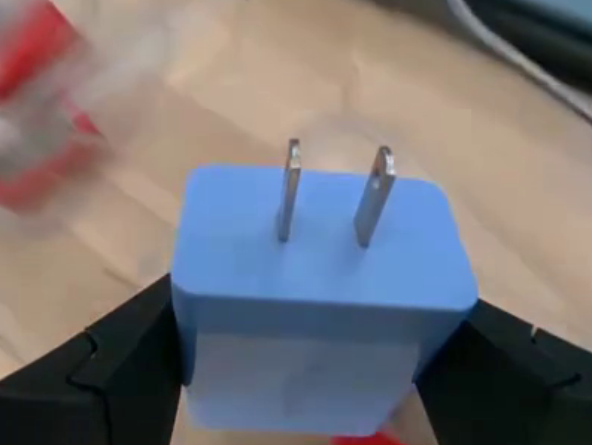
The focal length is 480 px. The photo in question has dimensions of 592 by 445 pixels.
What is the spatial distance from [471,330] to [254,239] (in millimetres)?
37

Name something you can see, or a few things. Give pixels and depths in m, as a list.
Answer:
- light blue plug block (324, 300): 0.077 m

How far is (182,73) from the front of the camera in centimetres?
26.1

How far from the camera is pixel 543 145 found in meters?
0.229

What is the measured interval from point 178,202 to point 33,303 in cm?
8.6

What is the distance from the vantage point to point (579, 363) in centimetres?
6.7

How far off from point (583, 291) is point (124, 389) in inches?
7.93

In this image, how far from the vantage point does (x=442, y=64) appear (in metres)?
0.247

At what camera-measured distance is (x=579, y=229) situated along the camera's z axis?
0.217m

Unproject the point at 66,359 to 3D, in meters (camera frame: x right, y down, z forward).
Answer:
(-0.031, 0.018, 0.063)

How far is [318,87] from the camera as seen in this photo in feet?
0.823

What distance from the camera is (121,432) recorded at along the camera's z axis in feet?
0.210

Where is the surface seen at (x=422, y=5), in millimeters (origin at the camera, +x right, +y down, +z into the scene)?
(65, -112, 252)

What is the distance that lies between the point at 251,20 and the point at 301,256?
0.224 metres

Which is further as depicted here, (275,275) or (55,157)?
(55,157)

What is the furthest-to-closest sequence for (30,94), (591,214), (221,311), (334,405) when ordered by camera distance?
1. (30,94)
2. (591,214)
3. (334,405)
4. (221,311)

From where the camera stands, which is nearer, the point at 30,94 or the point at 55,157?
the point at 55,157

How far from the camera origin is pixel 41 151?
23.8 cm
